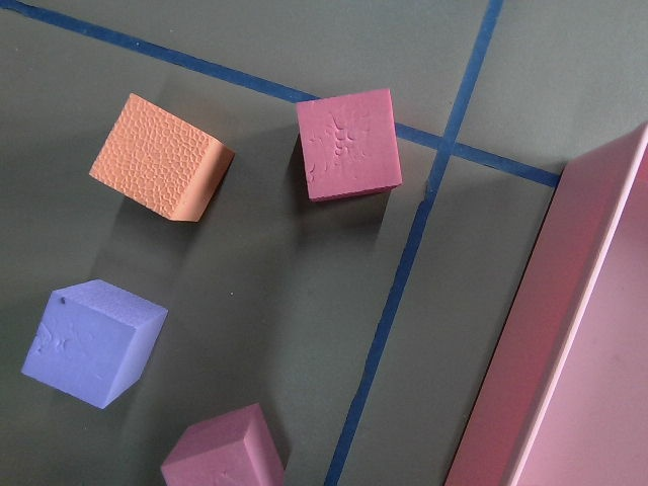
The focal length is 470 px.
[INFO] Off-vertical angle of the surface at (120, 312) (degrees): 4
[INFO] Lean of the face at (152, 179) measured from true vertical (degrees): 87
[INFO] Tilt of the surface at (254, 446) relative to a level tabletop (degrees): 88
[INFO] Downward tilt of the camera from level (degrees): 87
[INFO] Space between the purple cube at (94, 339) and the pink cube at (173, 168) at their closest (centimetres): 6.9
